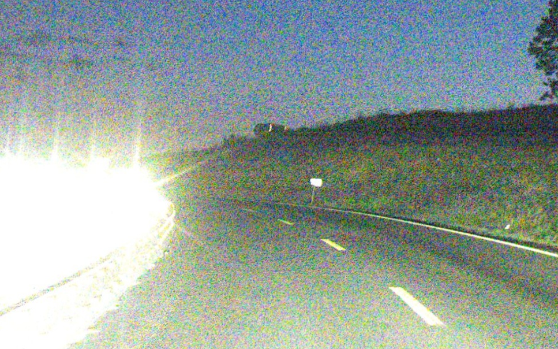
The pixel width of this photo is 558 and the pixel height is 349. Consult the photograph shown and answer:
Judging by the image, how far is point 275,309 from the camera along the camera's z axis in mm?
22123

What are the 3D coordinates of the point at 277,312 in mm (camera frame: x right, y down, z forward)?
(-10, 1483, 21441)

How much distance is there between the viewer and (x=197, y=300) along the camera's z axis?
923 inches

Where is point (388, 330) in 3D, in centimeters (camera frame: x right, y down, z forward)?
(107, 152, 1932)

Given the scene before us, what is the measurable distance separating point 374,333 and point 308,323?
1.32 metres

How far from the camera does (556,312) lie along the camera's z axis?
22155mm

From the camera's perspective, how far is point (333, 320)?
20.6m

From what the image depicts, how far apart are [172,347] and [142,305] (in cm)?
497

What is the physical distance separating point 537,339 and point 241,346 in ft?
9.90

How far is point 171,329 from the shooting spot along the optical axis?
19341 mm

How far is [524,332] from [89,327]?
4607 mm

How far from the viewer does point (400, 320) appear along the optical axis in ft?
68.1

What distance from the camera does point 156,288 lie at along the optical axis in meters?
25.8

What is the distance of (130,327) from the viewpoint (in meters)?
19.3

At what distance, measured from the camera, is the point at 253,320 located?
20.5 meters

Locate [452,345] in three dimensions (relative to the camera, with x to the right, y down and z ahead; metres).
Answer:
(1.57, 1.54, 17.91)
